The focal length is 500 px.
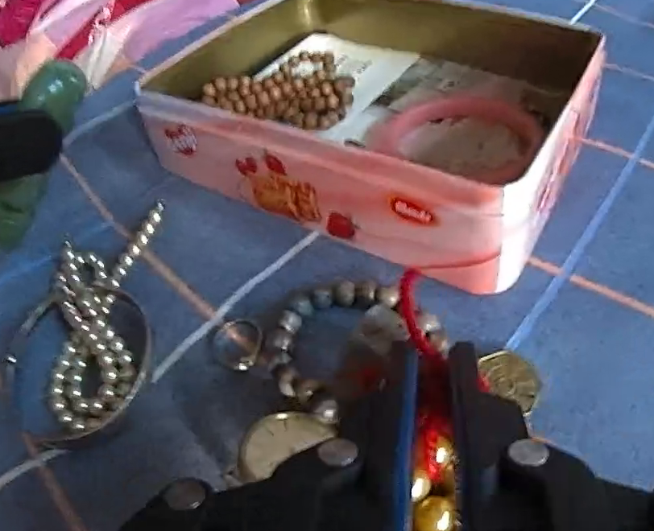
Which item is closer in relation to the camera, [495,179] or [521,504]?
[521,504]

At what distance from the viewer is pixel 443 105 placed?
23.2 centimetres

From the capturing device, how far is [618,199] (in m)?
0.184

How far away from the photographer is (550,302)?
0.521 feet

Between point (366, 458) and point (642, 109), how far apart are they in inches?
9.72

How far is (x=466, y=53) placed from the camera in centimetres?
26.0

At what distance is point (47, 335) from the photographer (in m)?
0.181

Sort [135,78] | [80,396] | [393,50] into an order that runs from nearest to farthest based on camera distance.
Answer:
[80,396], [393,50], [135,78]

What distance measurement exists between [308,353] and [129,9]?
0.809 meters

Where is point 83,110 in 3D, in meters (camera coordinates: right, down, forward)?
(-0.172, -0.100, 0.298)

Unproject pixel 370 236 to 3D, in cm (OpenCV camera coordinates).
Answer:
(1.6, -1.1, 17.9)

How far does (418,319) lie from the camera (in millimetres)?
161

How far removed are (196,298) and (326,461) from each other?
123mm

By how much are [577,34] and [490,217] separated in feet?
0.472

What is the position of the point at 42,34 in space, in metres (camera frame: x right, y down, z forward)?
(-0.612, -0.446, 0.813)

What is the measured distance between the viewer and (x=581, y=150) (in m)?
0.208

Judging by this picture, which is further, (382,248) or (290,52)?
(290,52)

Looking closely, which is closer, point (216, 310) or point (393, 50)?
point (216, 310)

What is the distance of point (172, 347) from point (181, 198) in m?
0.084

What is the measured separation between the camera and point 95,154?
10.34 inches

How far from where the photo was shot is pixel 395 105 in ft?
0.826

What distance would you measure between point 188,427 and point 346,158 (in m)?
0.103

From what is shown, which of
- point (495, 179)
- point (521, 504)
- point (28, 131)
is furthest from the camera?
point (495, 179)
